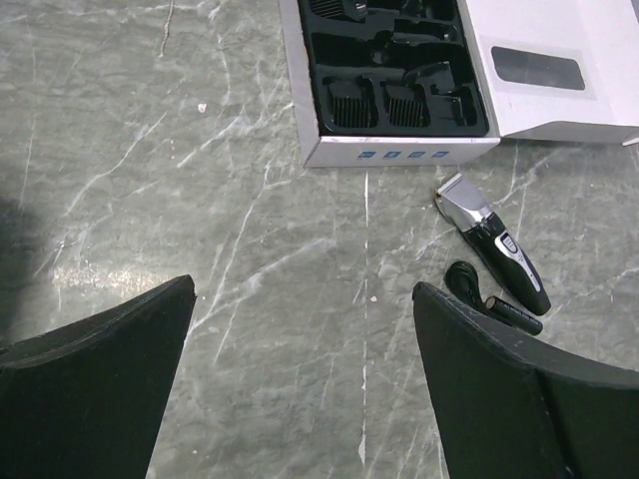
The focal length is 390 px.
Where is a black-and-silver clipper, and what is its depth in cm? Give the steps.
Location: (460, 202)
Endpoints: (444, 183), (549, 309)
Apparent size = √((549 − 444)² + (309 − 183)²) = 164 px
Actual size ≈ 17.9 cm
Distance from the camera = focal length × actual size ÷ apparent size = 390 × 17.9 ÷ 164 = 42.6 cm
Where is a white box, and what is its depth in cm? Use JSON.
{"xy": [589, 35], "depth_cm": 52.1}
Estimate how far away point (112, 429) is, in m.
0.09
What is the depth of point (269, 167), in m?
0.40
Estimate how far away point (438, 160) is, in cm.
44.0
